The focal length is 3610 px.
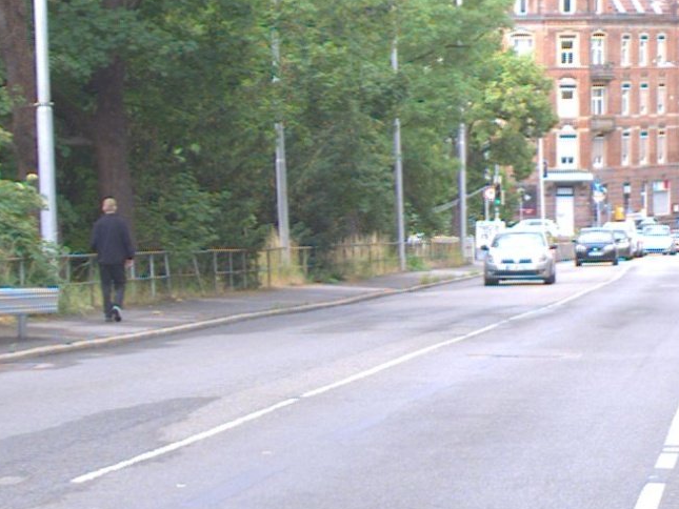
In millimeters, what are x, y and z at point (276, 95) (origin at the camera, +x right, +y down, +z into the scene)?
(-1310, -3303, 75385)

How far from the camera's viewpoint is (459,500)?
19.4 m

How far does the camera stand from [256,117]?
72575mm

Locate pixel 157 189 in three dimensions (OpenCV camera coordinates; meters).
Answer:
(-3.34, -1.18, 66.09)

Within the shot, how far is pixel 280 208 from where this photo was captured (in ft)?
258

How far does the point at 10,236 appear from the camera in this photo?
4799 centimetres

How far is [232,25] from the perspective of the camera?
223 ft

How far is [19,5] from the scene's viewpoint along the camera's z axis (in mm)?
58384

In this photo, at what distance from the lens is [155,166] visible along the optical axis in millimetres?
66062

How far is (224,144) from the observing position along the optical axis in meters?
73.7

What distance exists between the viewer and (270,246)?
76.5 m
